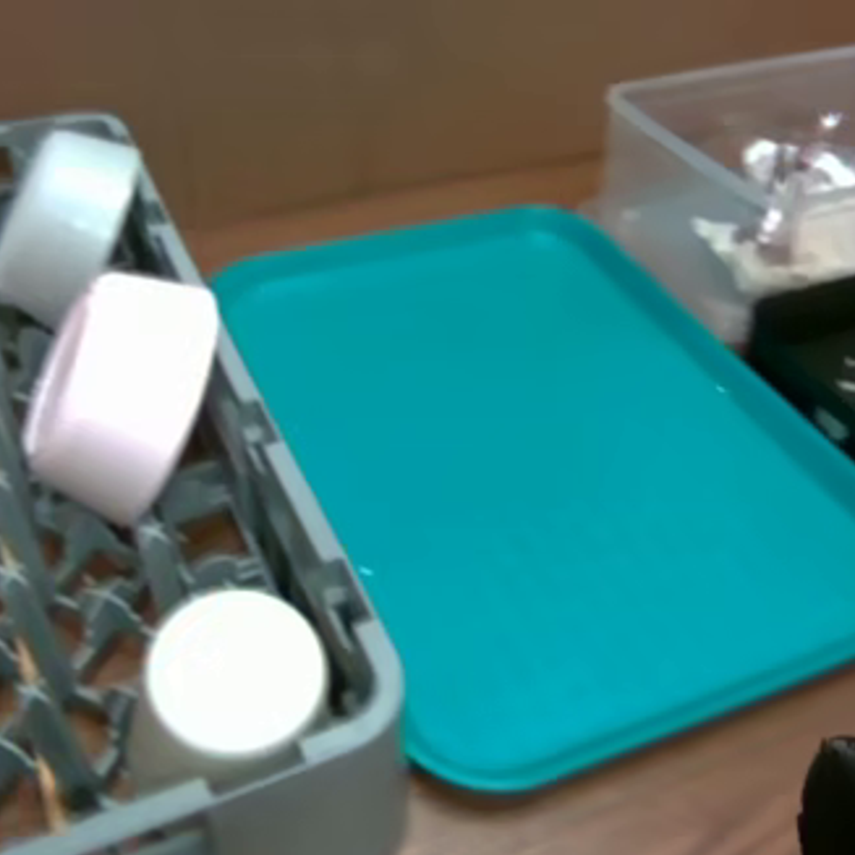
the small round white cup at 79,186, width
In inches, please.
2.2 in or so.
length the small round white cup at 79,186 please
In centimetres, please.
I'd put the small round white cup at 79,186 at 10.2 cm.
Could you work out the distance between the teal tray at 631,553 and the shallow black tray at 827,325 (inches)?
Looks like 10.1 in.
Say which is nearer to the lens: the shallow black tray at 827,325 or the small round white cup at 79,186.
That's the small round white cup.
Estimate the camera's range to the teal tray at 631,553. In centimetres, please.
44.1 cm or so.
